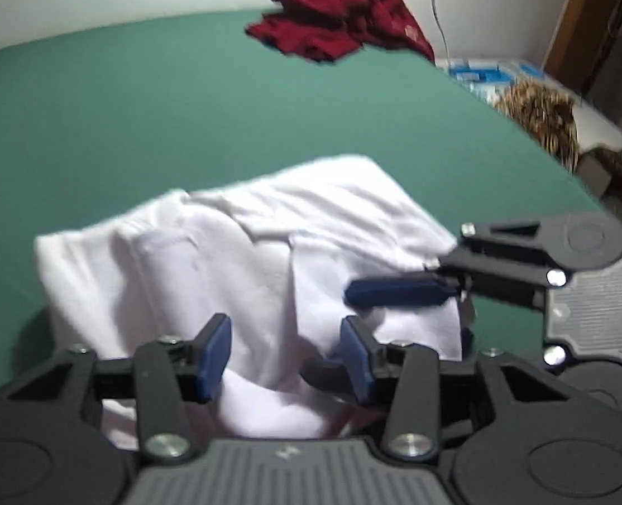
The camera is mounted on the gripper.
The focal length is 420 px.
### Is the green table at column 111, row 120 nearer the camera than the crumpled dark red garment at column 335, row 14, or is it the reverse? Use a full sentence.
From the camera's viewpoint, the closer of the green table at column 111, row 120 and the crumpled dark red garment at column 335, row 14 is the green table.

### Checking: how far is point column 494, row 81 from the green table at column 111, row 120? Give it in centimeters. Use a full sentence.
The segment joining point column 494, row 81 and the green table at column 111, row 120 has a length of 93.8 centimeters.

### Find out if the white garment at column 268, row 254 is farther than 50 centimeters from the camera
no

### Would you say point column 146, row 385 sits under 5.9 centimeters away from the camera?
no

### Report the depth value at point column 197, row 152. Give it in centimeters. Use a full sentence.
From the lens, point column 197, row 152 is about 36.5 centimeters away.

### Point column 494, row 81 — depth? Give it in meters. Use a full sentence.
From the viewpoint of this photo, point column 494, row 81 is 0.942 meters away.

